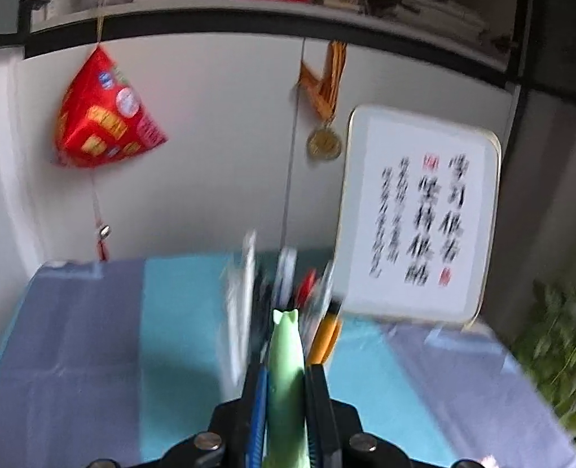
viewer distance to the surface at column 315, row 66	56cm
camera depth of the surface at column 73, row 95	40cm
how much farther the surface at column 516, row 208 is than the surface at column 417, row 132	40cm
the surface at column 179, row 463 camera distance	6cm
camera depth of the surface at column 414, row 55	60cm
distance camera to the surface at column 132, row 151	51cm
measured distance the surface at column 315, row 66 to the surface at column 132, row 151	34cm
